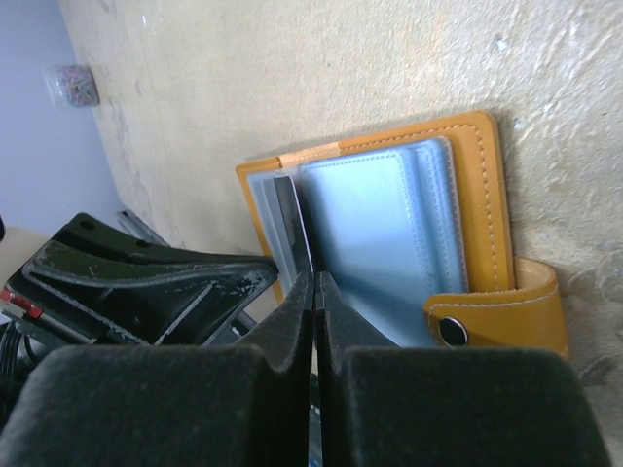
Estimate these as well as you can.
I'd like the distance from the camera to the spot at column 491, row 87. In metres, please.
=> It's 0.097 metres away.
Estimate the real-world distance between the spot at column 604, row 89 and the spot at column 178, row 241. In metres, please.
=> Roughly 0.409 metres.
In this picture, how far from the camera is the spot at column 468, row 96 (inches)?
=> It's 4.1 inches away.
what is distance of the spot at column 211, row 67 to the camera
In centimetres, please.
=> The depth is 22.3 centimetres.
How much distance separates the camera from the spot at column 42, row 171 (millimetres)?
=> Estimated at 621 millimetres.
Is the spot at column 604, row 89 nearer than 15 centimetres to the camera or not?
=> Yep
